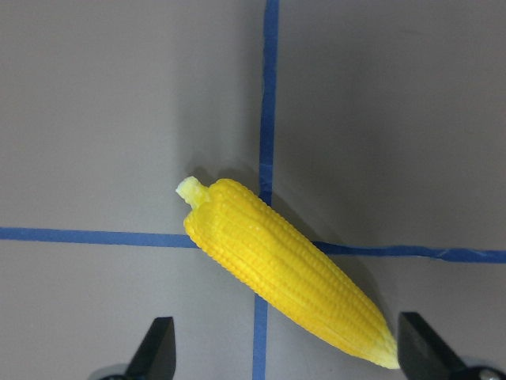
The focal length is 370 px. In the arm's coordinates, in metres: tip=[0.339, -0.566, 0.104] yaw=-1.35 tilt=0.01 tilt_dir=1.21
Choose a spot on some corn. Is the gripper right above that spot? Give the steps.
Corn: pixel (234, 227)
Spot straight below the gripper: (277, 272)
Gap right in the image ≈ -0.025 m
Gap up in the image ≈ 0.028 m
Image right, in the arm's axes = (cos(yaw), sin(yaw)) = (cos(-1.35), sin(-1.35)) = (0.219, -0.976)
Image up, in the arm's axes = (-sin(yaw), cos(yaw)) = (0.976, 0.219)
Move = gap right × image right + gap up × image up = -0.025 × (0.219, -0.976) + 0.028 × (0.976, 0.219) = (0.022, 0.031) m
New position = tip + move = (0.339, -0.566) + (0.022, 0.031) = (0.361, -0.535) m
Distance to move = √(0.022² + 0.031²) = 0.038 m
Lined up (within 0.02 m)? 0.038 ≥ 0.02, so no
